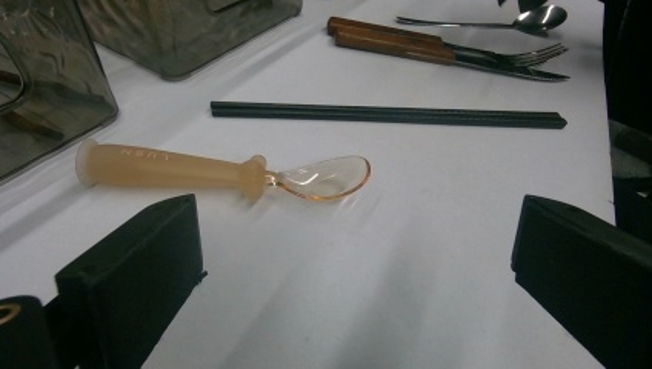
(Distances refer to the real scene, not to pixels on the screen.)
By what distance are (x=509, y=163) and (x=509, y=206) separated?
0.036m

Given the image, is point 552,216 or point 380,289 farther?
point 380,289

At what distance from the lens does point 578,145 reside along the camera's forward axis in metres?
0.221

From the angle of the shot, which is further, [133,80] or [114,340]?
[133,80]

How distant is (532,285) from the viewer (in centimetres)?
8.0

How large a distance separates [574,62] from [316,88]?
256 millimetres

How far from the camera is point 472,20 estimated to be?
337 millimetres

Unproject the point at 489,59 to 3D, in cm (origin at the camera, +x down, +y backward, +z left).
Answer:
(-10.3, -27.4, -13.7)

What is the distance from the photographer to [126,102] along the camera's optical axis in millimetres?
190

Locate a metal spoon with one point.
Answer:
[537,17]

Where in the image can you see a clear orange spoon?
(222, 169)

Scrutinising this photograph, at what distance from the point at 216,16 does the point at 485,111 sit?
0.186 metres

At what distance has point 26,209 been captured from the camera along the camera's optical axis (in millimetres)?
138

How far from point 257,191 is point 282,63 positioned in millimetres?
122

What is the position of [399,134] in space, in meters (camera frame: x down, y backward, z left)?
(-0.030, -0.202, -0.045)

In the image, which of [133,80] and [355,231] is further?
[133,80]

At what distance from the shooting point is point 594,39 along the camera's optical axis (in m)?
0.352

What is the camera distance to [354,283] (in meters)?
0.136

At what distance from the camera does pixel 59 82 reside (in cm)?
14.6
